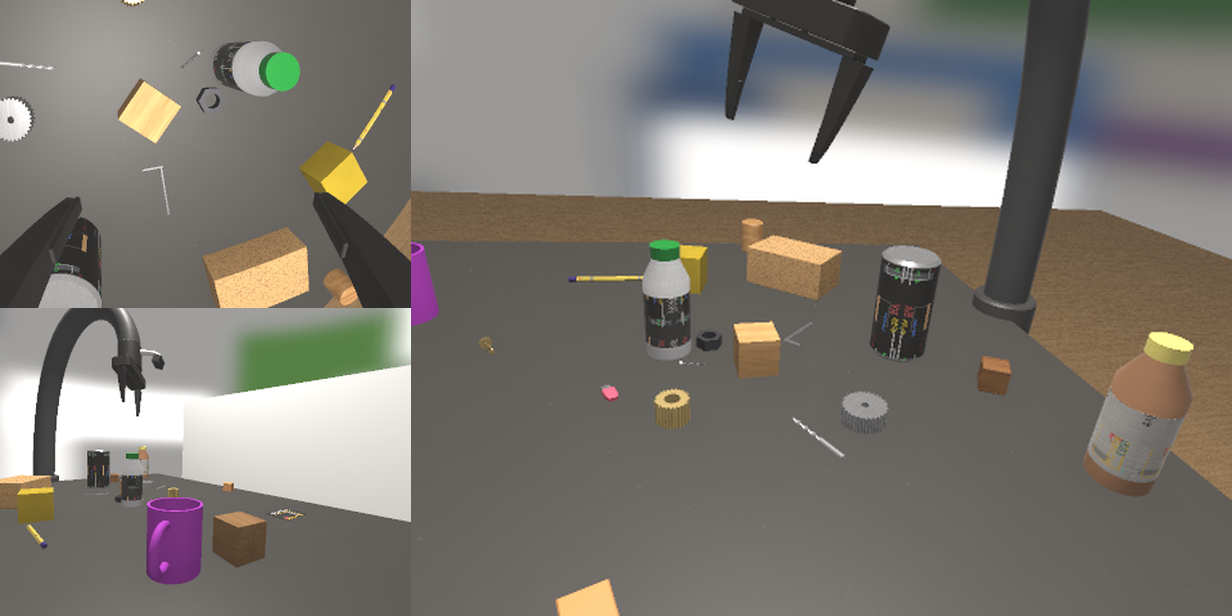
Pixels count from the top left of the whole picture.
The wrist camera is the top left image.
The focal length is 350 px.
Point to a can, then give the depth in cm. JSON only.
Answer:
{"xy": [76, 280], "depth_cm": 26.7}

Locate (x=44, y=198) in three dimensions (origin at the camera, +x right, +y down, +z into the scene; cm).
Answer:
(-17.7, 5.0, 36.1)

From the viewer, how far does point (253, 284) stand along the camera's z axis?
400mm

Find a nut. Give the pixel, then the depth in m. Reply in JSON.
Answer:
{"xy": [215, 106], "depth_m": 0.375}

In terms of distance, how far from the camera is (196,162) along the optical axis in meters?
0.397

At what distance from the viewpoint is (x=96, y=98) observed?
34.8 cm

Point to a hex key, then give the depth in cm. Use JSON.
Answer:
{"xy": [163, 184], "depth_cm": 39.0}

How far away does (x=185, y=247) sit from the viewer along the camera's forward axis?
1.391 ft

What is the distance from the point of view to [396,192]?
0.502 metres

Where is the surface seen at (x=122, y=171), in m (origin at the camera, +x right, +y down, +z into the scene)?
(-0.090, 0.019, 0.377)

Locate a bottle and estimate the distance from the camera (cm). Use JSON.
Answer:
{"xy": [254, 68], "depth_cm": 27.5}

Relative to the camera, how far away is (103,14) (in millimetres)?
325

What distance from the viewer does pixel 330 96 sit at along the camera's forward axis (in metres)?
0.420

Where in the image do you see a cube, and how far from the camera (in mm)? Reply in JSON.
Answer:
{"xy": [147, 111], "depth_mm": 323}

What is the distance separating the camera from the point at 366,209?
49.1cm
